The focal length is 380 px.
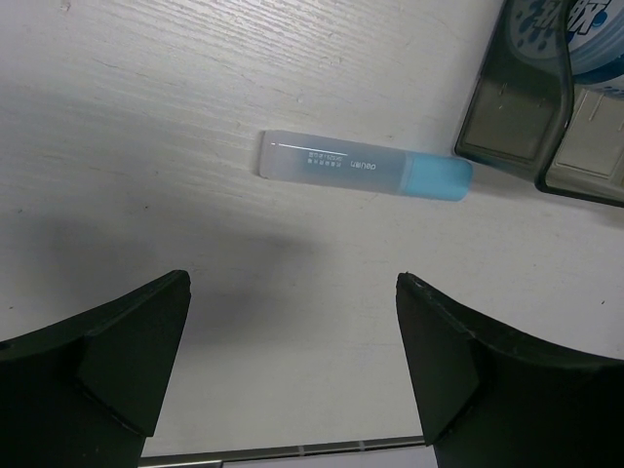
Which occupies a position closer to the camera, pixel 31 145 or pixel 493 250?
pixel 31 145

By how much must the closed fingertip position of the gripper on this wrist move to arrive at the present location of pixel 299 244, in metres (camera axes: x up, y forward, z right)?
(0.013, 0.063, 0.003)

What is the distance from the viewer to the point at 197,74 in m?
0.163

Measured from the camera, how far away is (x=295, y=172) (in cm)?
18.2

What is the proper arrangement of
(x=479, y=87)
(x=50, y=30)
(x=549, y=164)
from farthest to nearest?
(x=479, y=87) → (x=549, y=164) → (x=50, y=30)

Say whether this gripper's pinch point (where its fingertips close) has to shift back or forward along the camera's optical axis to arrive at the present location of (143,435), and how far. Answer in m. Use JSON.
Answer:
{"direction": "back", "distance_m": 0.039}

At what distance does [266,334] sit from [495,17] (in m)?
0.215

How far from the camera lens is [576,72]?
0.175 m

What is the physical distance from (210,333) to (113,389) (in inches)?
4.91

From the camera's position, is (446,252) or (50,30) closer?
(50,30)

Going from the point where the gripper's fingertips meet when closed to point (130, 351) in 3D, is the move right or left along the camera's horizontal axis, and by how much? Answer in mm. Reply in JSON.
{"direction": "left", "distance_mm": 41}

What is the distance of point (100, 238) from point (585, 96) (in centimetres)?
29.2

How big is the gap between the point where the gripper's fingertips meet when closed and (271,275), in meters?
0.066

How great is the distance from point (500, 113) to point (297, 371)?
0.192 metres

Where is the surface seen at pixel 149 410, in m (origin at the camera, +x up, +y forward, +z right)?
(-0.052, 0.114, -0.047)

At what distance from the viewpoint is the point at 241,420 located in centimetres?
25.1

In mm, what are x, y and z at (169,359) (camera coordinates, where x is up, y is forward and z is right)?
(-41, 129, -46)

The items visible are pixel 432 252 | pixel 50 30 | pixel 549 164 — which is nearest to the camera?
pixel 50 30

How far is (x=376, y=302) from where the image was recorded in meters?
0.249

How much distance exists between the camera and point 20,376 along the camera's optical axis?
63 millimetres

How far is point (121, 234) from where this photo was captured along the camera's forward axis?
179 mm

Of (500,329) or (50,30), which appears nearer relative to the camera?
(500,329)

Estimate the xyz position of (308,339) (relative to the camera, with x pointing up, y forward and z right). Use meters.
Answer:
(-0.064, 0.242, 0.002)

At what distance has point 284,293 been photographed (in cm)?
22.2

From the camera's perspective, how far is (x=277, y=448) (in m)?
0.275

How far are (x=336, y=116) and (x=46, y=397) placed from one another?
6.42 inches

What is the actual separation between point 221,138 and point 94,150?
0.177 feet
